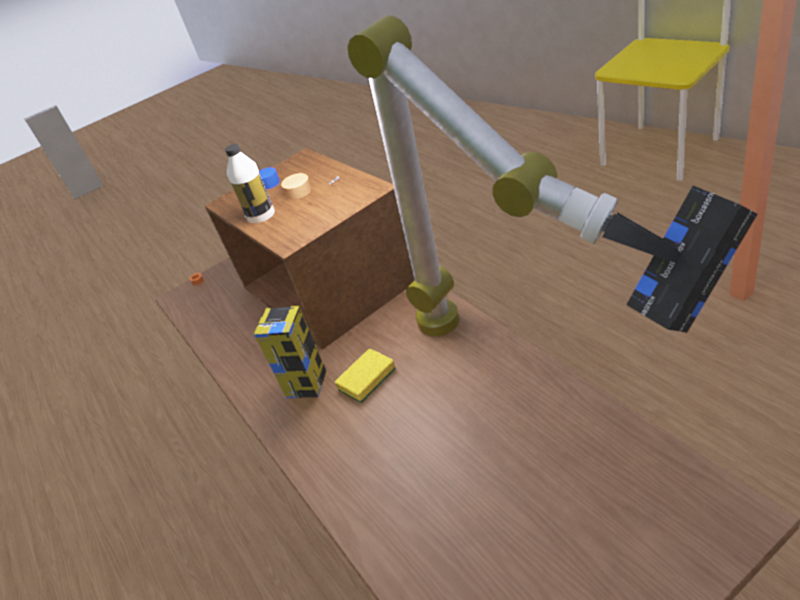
the bottle size along longest axis: 0.17m
the bottle est. width: 0.06m
